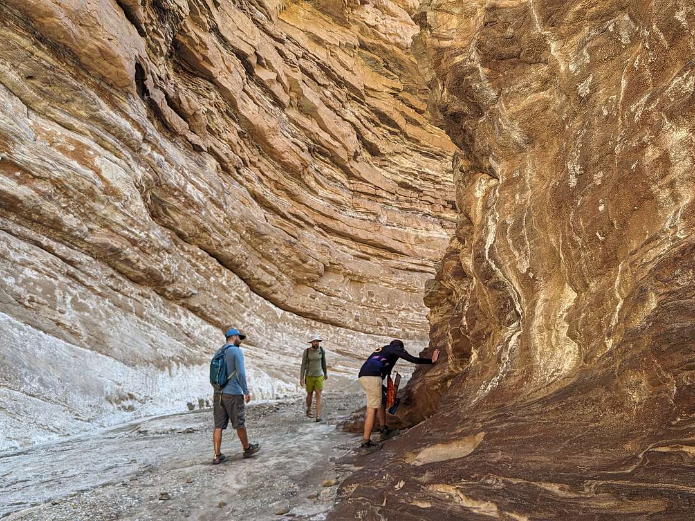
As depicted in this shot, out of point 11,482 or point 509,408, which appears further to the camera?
point 11,482

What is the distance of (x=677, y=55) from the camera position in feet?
11.7

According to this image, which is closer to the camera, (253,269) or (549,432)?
(549,432)

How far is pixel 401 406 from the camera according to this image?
712 centimetres

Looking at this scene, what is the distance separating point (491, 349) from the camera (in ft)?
17.4

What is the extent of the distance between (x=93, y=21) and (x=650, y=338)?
1343 cm

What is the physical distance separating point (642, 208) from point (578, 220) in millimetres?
599

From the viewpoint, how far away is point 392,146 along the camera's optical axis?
1045 inches

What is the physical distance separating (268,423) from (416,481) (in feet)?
16.0

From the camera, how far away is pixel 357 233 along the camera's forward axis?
21.9 m

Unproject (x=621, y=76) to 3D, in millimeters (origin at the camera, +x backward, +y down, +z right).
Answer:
(-4094, -1532, 2281)

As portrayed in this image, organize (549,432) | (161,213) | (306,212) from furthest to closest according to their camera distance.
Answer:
(306,212)
(161,213)
(549,432)

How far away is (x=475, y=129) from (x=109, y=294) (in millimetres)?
8803

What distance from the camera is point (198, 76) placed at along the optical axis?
17881 mm

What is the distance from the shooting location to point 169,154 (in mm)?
14265

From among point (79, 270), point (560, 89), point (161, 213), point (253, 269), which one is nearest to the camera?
point (560, 89)

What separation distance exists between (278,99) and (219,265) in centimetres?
928

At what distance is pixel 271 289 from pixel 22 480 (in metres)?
11.9

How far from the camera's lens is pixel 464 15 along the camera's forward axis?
264 inches

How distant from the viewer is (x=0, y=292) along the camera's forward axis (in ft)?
29.2

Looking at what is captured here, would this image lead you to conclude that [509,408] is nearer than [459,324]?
Yes

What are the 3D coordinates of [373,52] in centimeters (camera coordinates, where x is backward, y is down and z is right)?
(-2645, -1106, 139)

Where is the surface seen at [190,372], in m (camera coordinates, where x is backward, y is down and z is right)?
(-11.65, 2.61, -3.63)
